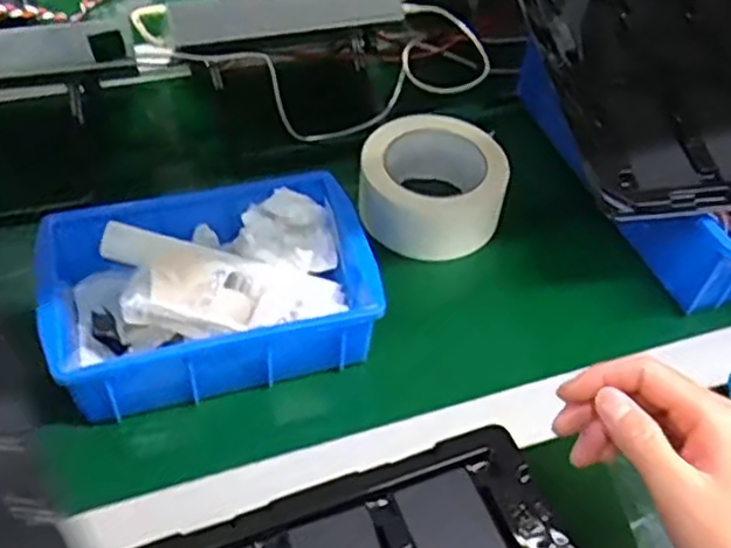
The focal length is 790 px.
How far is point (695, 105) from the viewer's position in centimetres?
55.1

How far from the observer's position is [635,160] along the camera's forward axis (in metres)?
0.521

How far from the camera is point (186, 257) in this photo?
1.656 ft

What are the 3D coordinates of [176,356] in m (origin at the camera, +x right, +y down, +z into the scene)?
(-0.111, 0.049, 0.467)

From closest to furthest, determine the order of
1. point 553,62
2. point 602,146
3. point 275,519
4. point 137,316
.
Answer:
point 275,519 < point 137,316 < point 602,146 < point 553,62

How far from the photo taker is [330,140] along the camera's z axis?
669 millimetres

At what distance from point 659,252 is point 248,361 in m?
0.304

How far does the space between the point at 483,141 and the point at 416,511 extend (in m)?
0.303

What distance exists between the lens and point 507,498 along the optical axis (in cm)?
40.3

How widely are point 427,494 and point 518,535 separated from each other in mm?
50

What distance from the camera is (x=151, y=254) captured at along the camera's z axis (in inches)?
19.59

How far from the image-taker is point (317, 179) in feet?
1.823

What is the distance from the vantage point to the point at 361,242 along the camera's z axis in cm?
51.6

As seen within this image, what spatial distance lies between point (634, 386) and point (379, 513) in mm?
142

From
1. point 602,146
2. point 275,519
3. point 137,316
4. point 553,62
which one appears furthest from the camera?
point 553,62

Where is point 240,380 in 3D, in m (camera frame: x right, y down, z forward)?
(-0.079, 0.067, 0.500)

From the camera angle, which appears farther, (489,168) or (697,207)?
(489,168)

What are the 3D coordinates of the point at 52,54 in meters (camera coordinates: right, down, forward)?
(-0.228, -0.160, 0.579)

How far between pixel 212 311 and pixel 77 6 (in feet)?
1.509

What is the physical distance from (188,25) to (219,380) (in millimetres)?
291

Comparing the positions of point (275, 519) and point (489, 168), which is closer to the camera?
point (275, 519)

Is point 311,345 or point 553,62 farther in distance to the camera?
point 553,62

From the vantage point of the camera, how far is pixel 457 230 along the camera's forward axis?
57.8 cm
